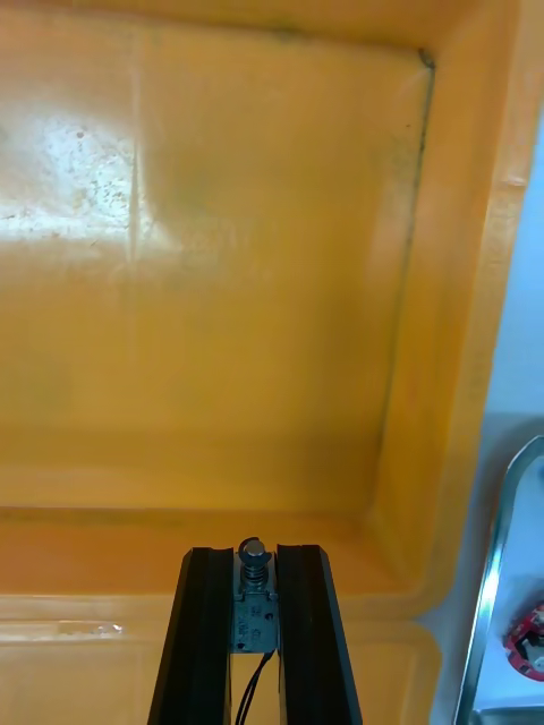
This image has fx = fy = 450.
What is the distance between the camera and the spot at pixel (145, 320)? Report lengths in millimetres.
about 248 mm
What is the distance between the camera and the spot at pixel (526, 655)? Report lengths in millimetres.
about 298 mm
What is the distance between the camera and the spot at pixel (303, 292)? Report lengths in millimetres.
about 252 mm
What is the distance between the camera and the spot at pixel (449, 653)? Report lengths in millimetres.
about 312 mm
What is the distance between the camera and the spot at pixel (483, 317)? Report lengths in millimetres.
about 191 mm
